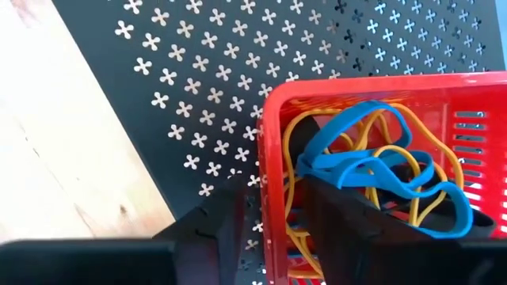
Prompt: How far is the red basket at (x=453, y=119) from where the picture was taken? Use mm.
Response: Roughly 150 millimeters.

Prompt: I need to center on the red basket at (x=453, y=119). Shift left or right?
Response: Right.

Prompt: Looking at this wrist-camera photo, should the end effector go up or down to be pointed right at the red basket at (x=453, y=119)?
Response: Up.

